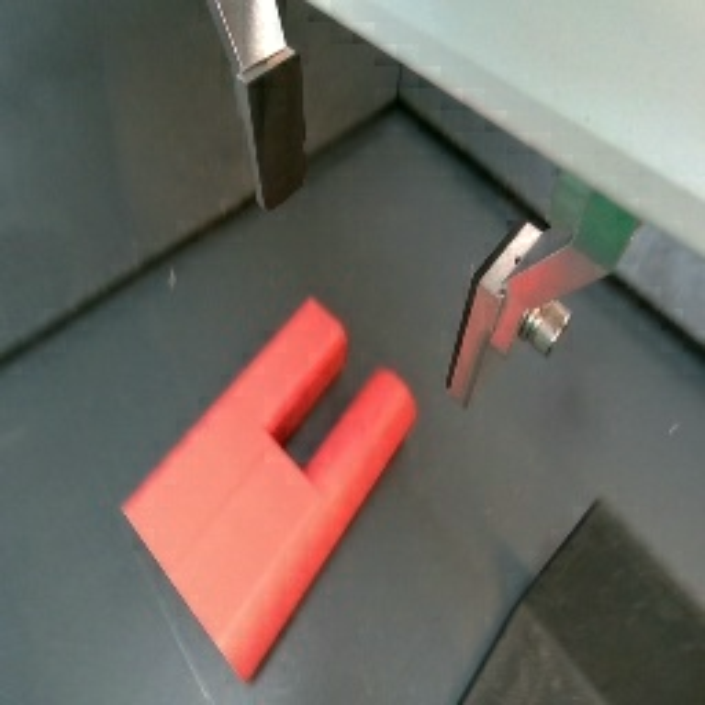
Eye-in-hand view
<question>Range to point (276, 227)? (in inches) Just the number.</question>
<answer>9.9</answer>
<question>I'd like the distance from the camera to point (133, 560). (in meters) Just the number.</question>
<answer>0.167</answer>
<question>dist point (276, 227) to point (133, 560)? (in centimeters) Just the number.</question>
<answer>15.0</answer>
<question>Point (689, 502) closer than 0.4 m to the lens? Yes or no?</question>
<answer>Yes</answer>
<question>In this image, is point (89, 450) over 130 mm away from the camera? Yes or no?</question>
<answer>Yes</answer>
